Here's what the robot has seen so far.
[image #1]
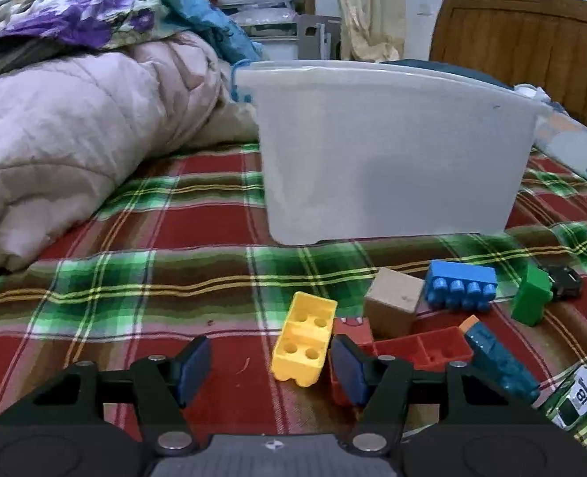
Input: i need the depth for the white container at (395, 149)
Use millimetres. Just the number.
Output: 222
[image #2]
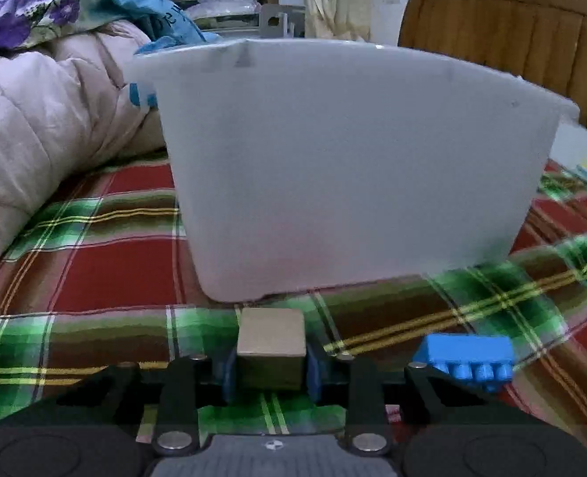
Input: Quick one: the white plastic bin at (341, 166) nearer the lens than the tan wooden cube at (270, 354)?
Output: No.
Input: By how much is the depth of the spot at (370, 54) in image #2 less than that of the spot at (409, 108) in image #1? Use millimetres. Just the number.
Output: 91
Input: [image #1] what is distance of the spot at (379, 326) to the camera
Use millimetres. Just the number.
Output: 181
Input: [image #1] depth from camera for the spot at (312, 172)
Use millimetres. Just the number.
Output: 229
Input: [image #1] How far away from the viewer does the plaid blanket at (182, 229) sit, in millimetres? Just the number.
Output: 277
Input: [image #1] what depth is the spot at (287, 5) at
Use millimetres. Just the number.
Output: 2006
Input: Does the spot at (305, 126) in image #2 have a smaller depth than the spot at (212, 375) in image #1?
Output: Yes.
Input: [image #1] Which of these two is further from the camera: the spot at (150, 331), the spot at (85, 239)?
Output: spot at (85, 239)
